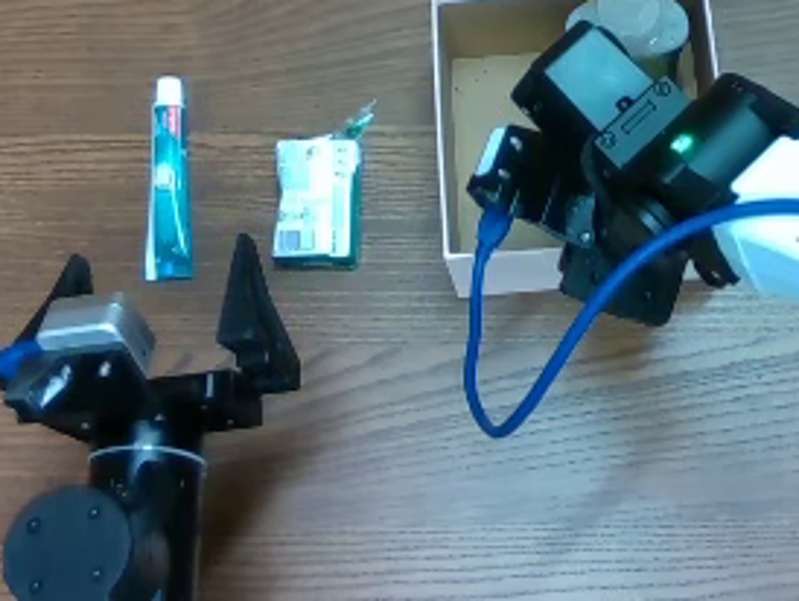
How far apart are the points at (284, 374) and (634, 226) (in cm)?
23.9
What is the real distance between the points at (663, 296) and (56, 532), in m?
0.332
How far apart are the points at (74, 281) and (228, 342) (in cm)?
12.1
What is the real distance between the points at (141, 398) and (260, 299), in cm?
8.7
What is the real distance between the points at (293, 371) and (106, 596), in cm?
17.8
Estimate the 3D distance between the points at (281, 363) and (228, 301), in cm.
4.5
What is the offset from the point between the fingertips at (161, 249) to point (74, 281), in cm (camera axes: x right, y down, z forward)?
-4.7, 1.7, -0.7
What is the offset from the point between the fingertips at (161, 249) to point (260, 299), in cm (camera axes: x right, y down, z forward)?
5.9, 2.7, -1.3
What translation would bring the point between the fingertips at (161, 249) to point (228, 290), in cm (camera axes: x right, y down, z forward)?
5.0, 1.9, -4.4
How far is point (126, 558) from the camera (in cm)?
58.3
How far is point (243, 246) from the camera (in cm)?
73.1
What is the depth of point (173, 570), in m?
0.659
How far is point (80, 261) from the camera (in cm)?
75.3
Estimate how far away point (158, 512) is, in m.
0.664
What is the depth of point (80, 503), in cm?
59.1
